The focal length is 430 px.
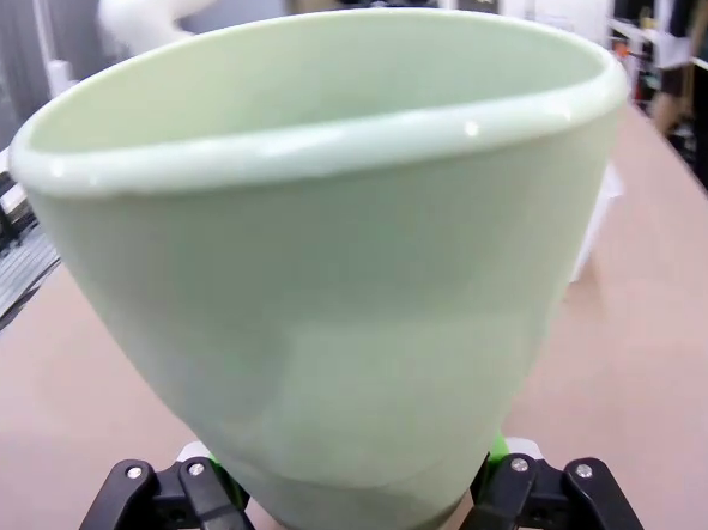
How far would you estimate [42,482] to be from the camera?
17.8 centimetres

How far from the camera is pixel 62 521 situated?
0.529 ft

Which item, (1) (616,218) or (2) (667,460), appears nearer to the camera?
(2) (667,460)

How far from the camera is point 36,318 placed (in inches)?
11.27

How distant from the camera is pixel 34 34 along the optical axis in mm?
2050

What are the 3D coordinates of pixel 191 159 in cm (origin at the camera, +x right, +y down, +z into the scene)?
(-1.6, -1.1, 4.0)

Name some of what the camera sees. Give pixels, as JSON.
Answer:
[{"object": "cup", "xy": [336, 250]}]

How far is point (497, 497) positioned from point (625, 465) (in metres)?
0.130

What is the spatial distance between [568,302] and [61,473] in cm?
31.4

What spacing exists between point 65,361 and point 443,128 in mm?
304

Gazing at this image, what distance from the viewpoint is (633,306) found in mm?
232

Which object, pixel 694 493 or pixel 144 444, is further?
pixel 144 444

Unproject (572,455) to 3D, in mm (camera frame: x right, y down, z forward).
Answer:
(101, 87, 170)

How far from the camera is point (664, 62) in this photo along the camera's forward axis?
1497mm

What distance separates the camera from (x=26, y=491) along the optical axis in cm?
17.3

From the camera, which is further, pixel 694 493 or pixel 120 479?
pixel 694 493

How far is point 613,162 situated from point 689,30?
1570mm

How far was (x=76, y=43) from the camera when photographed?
7.592 ft
